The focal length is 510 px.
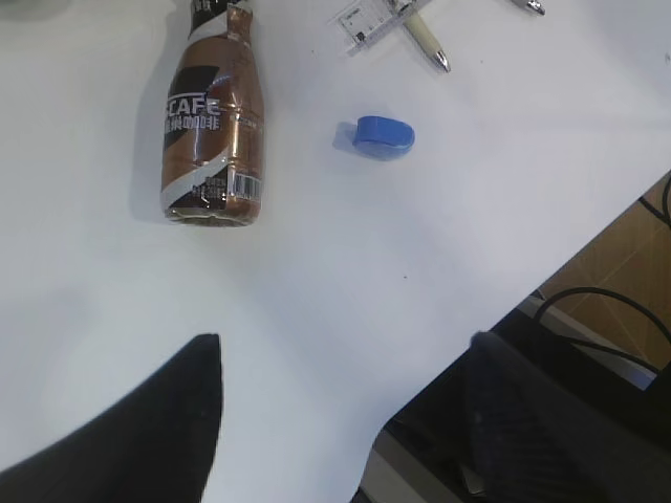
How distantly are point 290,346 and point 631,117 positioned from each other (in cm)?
32.2

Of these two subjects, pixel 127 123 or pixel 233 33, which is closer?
pixel 233 33

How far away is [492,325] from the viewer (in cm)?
38.1

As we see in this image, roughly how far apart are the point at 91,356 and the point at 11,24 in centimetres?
21.6

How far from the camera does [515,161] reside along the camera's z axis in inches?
15.44

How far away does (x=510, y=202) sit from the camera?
1.277 feet

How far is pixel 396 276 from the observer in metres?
0.368

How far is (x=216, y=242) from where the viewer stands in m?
0.345

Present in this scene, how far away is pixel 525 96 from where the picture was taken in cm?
39.7

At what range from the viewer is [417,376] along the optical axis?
1.202 feet

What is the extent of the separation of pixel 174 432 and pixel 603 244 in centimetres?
128.4

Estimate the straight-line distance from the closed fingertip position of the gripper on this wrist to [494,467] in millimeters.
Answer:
37

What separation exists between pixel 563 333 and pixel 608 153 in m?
0.505

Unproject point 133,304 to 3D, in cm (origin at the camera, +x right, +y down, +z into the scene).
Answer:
(-13.0, 4.5, 33.2)

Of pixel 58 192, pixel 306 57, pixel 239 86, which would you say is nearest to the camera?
pixel 239 86

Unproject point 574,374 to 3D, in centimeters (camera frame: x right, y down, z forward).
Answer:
(29.5, 17.4, 64.6)

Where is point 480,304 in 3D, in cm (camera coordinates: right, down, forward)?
(10.6, 5.1, 38.0)

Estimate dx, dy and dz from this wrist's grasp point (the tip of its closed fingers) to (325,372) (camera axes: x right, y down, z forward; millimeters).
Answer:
(-10, 63, 233)

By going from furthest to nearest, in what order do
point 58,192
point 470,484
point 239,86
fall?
point 470,484 > point 58,192 > point 239,86

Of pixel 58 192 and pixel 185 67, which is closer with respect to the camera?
pixel 185 67

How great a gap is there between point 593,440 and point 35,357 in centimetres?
33.2

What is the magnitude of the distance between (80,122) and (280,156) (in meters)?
0.129

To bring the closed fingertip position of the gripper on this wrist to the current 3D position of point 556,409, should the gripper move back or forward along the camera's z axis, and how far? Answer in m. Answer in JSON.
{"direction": "back", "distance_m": 0.036}

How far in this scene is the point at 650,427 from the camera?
0.536 meters

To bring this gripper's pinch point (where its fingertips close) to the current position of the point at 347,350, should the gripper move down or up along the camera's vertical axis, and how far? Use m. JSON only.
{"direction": "down", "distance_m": 0.049}

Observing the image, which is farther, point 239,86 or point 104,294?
point 104,294

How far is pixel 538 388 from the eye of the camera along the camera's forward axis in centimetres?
9.2
